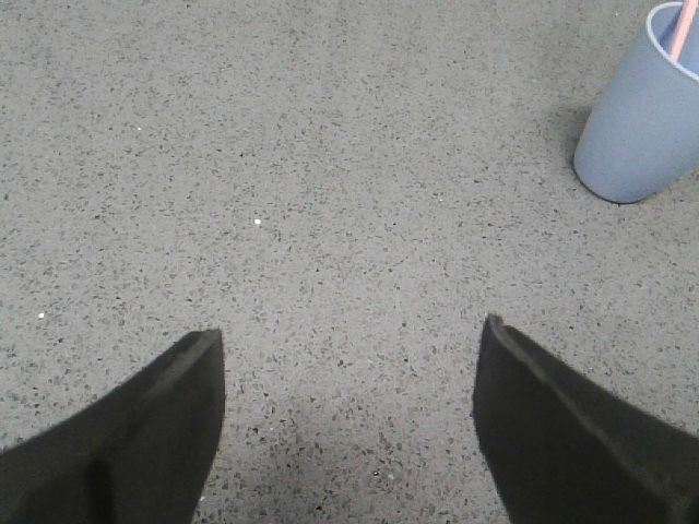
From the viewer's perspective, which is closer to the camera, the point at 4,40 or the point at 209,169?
the point at 209,169

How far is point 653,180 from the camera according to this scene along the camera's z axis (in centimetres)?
32.9

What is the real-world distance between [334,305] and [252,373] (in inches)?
2.17

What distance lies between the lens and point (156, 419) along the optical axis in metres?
0.083

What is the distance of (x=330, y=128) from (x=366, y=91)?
47 mm

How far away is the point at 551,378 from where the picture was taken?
86mm

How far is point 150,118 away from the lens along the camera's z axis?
333mm

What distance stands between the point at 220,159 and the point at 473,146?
6.63 inches

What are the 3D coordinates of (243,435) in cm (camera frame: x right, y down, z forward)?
(-4.8, 8.8, 24.1)

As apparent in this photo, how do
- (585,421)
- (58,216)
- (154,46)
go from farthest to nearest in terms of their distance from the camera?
(154,46), (58,216), (585,421)

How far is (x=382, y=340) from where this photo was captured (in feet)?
0.907

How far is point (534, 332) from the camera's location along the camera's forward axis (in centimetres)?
29.3

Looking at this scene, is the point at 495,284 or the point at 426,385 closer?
the point at 426,385

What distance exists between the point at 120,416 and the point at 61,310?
208mm

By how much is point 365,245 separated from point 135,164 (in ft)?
0.462

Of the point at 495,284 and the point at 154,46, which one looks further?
the point at 154,46

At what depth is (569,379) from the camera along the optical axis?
0.284ft

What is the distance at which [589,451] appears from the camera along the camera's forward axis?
0.074m

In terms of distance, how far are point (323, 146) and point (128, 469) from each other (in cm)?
28.3

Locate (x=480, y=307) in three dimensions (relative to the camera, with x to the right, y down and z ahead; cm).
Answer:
(7.2, 3.8, 29.6)

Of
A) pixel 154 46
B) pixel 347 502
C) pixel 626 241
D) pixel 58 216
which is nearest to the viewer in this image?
pixel 347 502

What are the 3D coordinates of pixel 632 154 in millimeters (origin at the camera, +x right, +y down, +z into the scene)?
(165, -49, 316)

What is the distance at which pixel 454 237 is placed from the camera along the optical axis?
1.051 feet
